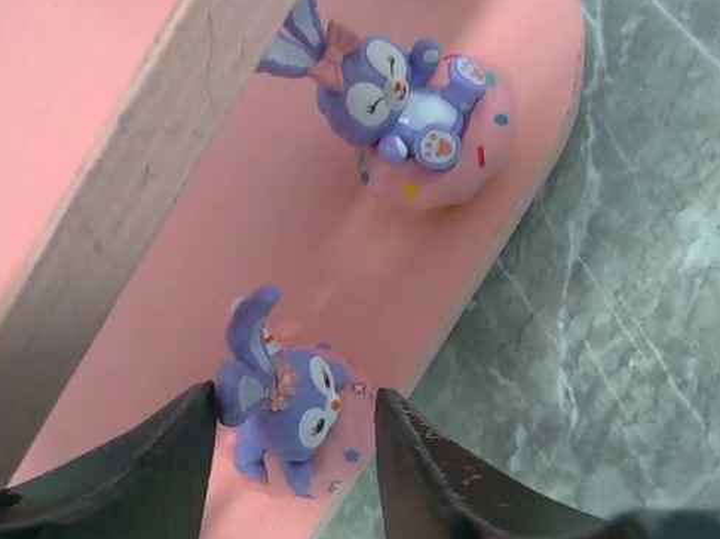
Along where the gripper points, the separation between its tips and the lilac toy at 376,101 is 10 centimetres.
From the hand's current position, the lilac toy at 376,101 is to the right.
